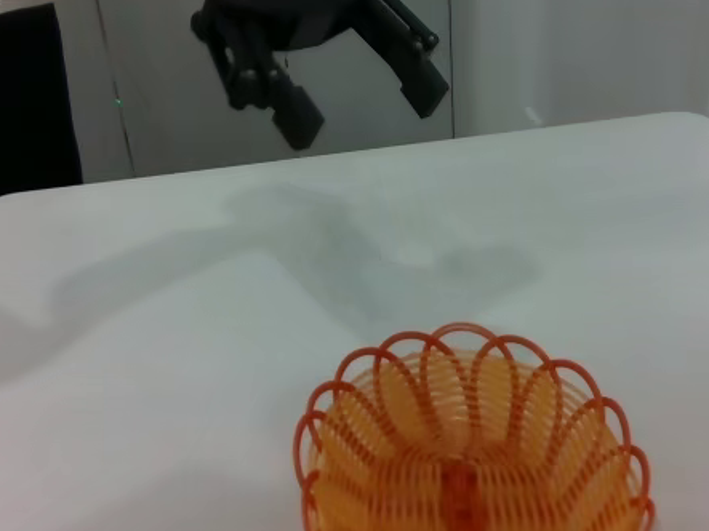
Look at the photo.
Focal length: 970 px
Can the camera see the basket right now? Yes.
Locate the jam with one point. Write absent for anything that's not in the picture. absent
